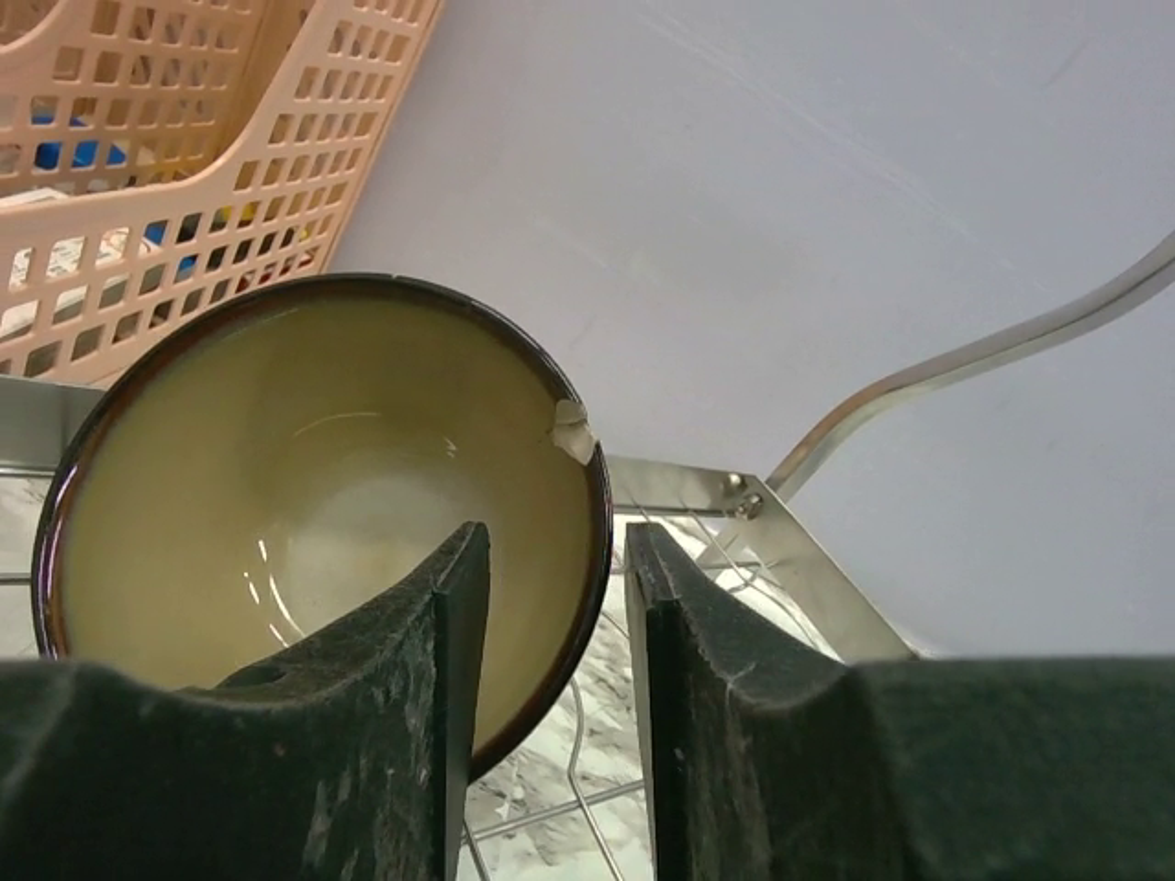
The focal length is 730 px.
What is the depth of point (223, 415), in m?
0.15
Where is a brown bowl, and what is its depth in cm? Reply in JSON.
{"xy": [287, 454], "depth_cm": 16.1}
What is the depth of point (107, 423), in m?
0.14
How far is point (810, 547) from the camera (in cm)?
36.2
